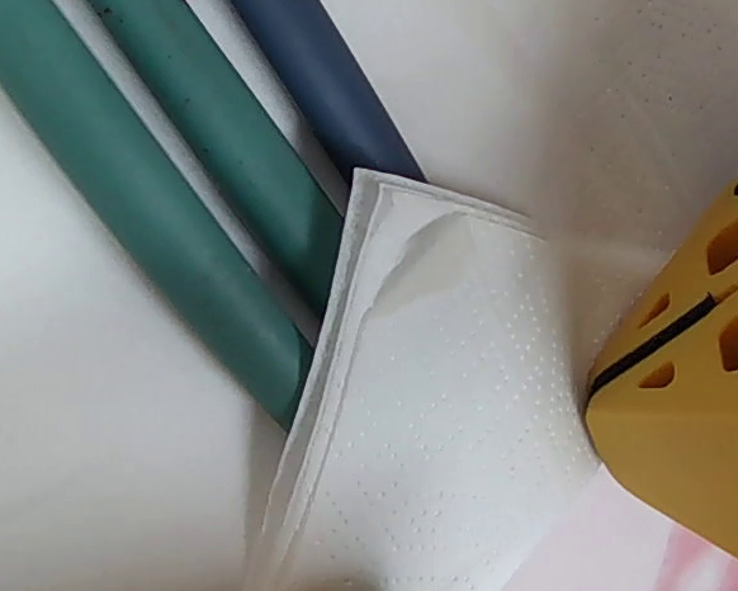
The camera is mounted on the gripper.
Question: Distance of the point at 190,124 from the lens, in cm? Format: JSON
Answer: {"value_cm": 8.2}

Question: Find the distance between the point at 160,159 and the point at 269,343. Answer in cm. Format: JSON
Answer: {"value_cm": 2.2}

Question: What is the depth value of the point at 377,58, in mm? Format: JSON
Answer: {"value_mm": 96}

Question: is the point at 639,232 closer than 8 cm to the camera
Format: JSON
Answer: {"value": false}

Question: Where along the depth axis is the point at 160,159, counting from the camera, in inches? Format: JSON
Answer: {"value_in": 3.2}

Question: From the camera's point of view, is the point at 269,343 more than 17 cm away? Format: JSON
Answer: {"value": false}

